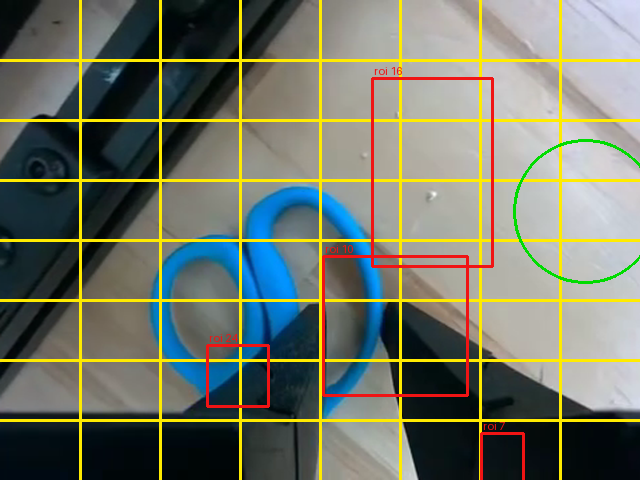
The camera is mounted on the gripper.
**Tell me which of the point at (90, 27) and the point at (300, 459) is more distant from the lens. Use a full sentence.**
Of the pair the point at (90, 27) and the point at (300, 459), the one farther out is the point at (90, 27).

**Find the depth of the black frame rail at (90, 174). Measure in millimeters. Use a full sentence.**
From the lens, the black frame rail at (90, 174) is about 84 millimeters away.

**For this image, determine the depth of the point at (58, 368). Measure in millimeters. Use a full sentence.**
From the lens, the point at (58, 368) is about 117 millimeters away.

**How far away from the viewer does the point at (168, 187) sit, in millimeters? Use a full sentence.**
The point at (168, 187) has a depth from the camera of 108 millimeters.

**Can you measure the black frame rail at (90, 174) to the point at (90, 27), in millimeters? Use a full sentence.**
The actual distance between the black frame rail at (90, 174) and the point at (90, 27) is close to 47 millimeters.

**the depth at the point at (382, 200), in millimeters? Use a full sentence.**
The point at (382, 200) lies at roughly 103 millimeters from the camera.

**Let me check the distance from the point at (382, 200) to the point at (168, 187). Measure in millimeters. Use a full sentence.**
A straight line from the point at (382, 200) to the point at (168, 187) would be 53 millimeters long.

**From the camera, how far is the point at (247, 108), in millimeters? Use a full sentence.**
The point at (247, 108) lies at roughly 104 millimeters from the camera.

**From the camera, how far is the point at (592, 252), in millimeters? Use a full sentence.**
The depth of the point at (592, 252) is 98 millimeters.

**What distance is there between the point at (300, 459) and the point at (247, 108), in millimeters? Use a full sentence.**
The Euclidean distance from the point at (300, 459) to the point at (247, 108) measures 77 millimeters.

